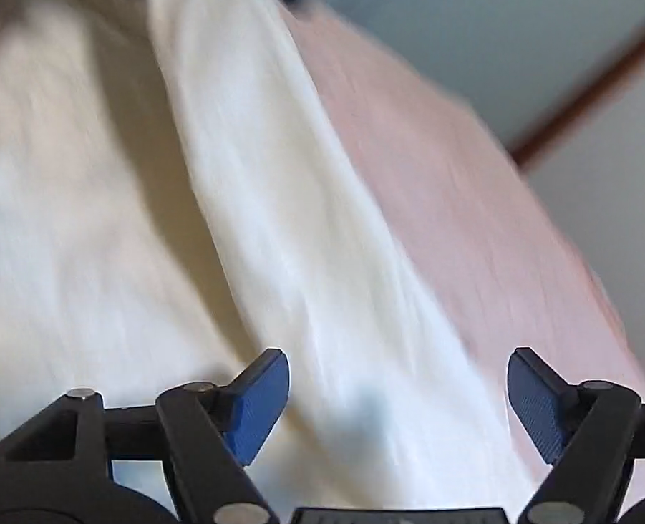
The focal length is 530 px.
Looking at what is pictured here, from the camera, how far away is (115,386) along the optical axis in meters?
0.16

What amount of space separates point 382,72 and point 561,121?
1.16 meters

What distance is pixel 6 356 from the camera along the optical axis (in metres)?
0.14

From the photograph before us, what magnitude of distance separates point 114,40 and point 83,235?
125 mm

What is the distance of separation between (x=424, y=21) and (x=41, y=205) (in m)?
1.05

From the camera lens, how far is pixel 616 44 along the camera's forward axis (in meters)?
1.30

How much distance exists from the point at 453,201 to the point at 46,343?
383mm

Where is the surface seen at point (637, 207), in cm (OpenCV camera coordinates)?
(88.2, -14.8, 131.4)

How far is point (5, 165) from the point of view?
170 millimetres

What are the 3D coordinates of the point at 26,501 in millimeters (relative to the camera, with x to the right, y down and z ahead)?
(-41, 32, 58)

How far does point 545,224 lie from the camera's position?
661mm

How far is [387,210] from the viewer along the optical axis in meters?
0.36

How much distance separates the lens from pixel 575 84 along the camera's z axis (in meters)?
1.40

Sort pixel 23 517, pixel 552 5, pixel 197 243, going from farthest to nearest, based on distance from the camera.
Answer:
pixel 552 5
pixel 197 243
pixel 23 517

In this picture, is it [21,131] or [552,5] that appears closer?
[21,131]

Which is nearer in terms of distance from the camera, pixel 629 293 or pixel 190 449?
pixel 190 449

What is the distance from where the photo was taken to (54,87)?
0.679ft

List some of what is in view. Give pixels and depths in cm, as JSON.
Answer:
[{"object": "pants", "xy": [134, 214], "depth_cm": 20.6}]
